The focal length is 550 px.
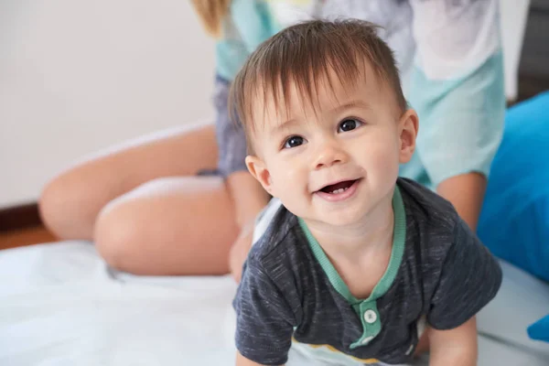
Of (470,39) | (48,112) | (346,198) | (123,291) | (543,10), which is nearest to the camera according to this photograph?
(346,198)

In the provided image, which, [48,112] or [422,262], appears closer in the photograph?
[422,262]

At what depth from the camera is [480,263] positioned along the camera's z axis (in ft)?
2.03

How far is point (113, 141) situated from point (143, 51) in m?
0.29

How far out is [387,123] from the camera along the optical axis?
53 cm

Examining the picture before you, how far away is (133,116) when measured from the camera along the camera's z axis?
1692 mm

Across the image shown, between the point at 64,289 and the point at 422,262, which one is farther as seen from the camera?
the point at 64,289

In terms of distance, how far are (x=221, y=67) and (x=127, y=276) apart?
41 centimetres

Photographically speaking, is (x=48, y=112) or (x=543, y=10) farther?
(x=48, y=112)

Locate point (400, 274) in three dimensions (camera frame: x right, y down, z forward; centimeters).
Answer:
(14, 10, 60)

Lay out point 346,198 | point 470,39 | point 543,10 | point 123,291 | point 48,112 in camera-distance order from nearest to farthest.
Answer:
point 346,198, point 470,39, point 123,291, point 543,10, point 48,112

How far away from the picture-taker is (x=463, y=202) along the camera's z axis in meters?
0.74

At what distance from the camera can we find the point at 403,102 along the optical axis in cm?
57

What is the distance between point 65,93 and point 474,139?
47.9 inches

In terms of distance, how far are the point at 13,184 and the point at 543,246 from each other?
1423mm

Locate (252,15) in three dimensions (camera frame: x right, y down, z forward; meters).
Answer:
(-0.04, -0.30, 0.98)

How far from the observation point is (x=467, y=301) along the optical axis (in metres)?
0.62

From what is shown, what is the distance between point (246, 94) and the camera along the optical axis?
1.80 ft

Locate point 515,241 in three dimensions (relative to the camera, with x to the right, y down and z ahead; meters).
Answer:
(0.36, 0.09, 0.83)

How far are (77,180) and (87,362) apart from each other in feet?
1.36

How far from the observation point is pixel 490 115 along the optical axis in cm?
76

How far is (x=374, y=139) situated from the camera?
51 centimetres

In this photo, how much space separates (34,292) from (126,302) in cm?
16
